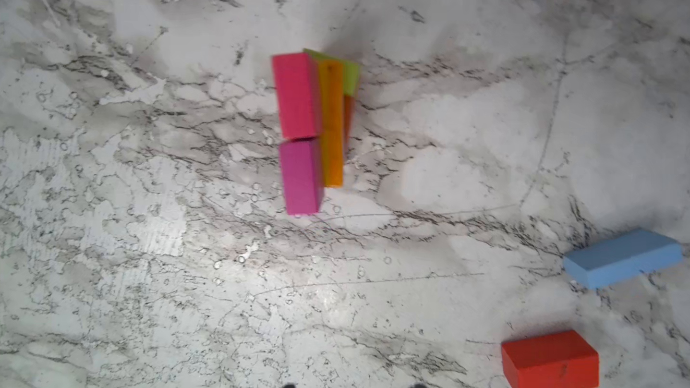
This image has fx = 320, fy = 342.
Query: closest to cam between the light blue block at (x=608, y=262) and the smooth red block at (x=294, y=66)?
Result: smooth red block
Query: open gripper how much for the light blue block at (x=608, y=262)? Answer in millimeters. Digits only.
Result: 28
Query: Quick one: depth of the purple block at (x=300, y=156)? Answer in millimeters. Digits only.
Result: 137
